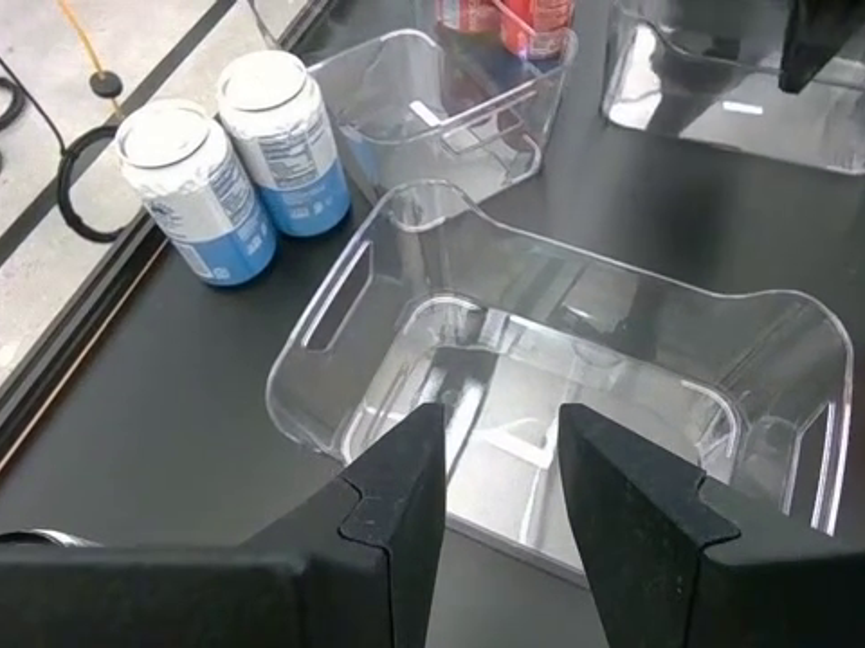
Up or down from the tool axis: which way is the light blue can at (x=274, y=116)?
Up
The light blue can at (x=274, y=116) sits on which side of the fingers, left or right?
Left
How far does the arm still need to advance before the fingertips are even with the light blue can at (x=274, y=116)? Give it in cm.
Approx. 28.0 centimeters
